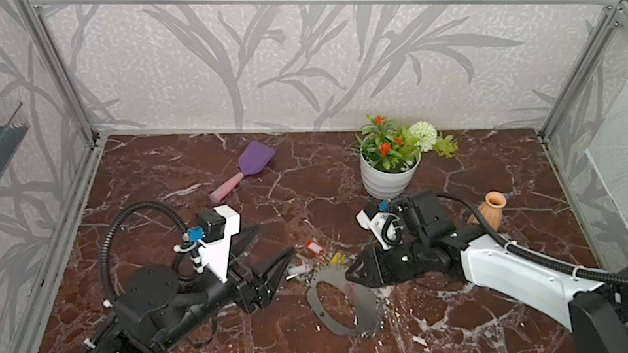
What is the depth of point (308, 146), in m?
1.21
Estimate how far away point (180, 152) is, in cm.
119.9
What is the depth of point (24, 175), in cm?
100.1
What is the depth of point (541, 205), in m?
1.09
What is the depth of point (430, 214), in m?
0.73
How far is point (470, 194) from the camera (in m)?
1.11
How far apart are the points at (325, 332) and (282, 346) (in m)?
0.08
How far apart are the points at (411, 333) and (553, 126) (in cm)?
69.3
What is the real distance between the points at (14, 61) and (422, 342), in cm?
96.5
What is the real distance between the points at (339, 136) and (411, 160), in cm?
24.0
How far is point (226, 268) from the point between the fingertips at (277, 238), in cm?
10.6
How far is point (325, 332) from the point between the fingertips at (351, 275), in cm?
12.1
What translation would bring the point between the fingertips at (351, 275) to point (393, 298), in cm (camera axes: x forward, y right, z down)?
6.2, 8.9, 5.8
